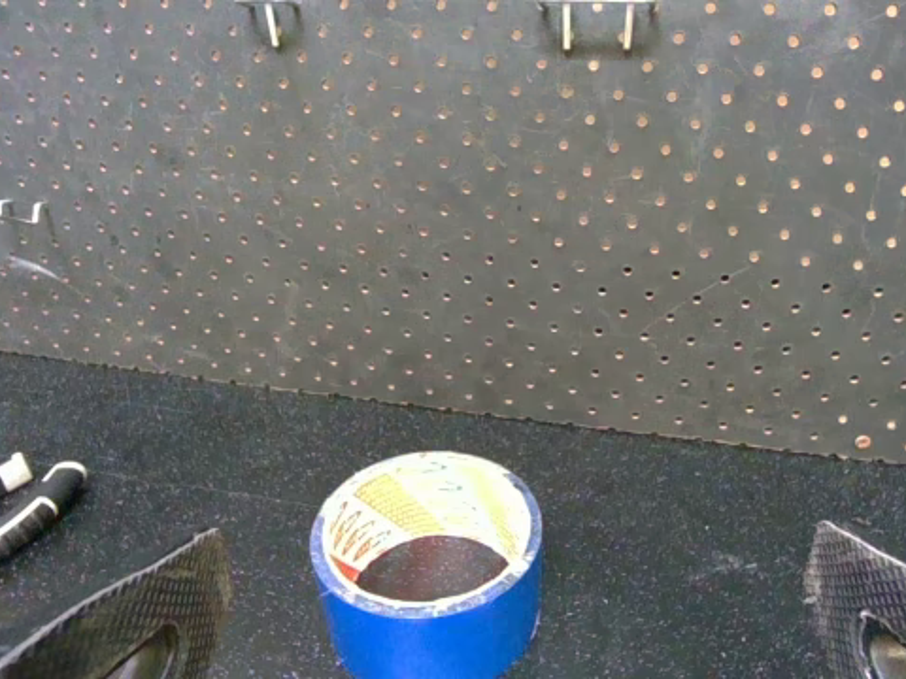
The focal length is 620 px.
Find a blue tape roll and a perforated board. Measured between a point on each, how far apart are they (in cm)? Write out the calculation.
Blue tape roll: at (457, 638), depth ≈ 22.4 cm
Perforated board: at (752, 234), depth ≈ 31.7 cm
Gap in the image plane ≈ 21.7 cm
Depth gap = 31.7 − 22.4 = 9.3 cm
Total distance = √(gap in the image plane² + depth gap²) = √(21.7² + 9.3²) = 23.6 cm
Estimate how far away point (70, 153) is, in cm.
38.0
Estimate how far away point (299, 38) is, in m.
0.32
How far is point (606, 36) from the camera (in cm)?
29.1
